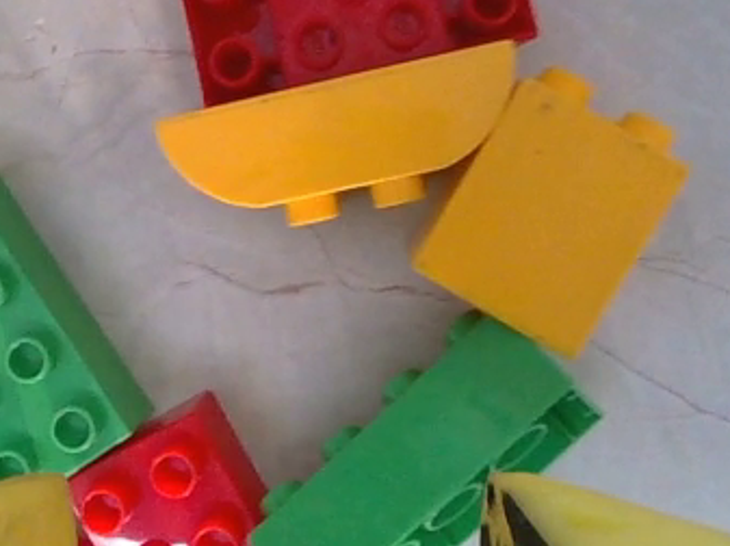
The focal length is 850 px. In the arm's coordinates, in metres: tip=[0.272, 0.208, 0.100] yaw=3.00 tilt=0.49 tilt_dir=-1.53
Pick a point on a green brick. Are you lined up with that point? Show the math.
Green brick: pixel (425, 466)
Where the gripper would land: (314, 371)
Error right in the picture ≈ 0.020 m
Error up in the picture ≈ -0.011 m
Picture right, in the arm's axes = (cos(yaw), sin(yaw)) = (cos(3.00), sin(3.00)) = (-0.990, 0.141)
Picture up, in the arm's axes = (-sin(yaw), cos(yaw)) = (-0.141, -0.990)
Move = error right × picture right + error up × picture up = 0.020 × (-0.990, 0.141) + (-0.011) × (-0.141, -0.990) = (-0.018, 0.014) m
Target = tip + move = (0.272, 0.208) + (-0.018, 0.014) = (0.254, 0.222) m
Distance to move = √((-0.018)² + 0.014²) = 0.023 m
Lined up (within 0.02 m)? 0.023 ≥ 0.02, so no
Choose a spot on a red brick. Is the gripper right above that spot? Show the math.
Red brick: pixel (211, 544)
Where the gripper would land: (314, 371)
Error right in the picture ≈ -0.020 m
Error up in the picture ≈ -0.031 m
Picture right, in the arm's axes = (cos(yaw), sin(yaw)) = (cos(3.00), sin(3.00)) = (-0.990, 0.141)
Picture up, in the arm's axes = (-sin(yaw), cos(yaw)) = (-0.141, -0.990)
Move = error right × picture right + error up × picture up = -0.020 × (-0.990, 0.141) + (-0.031) × (-0.141, -0.990) = (0.024, 0.028) m
Target = tip + move = (0.272, 0.208) + (0.024, 0.028) = (0.296, 0.236) m
Distance to move = √(0.024² + 0.028²) = 0.037 m
Lined up (within 0.02 m)? 0.037 ≥ 0.02, so no
